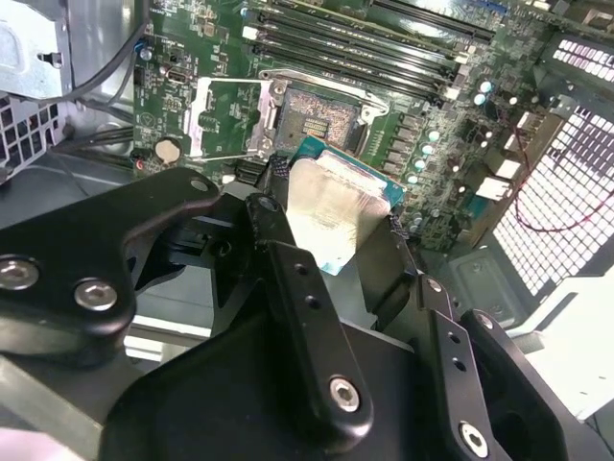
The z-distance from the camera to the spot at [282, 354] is 7.0 centimeters.
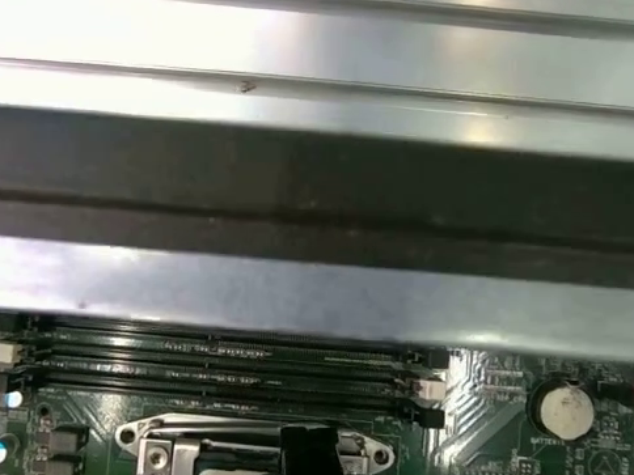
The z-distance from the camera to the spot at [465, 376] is 19.8 centimeters.
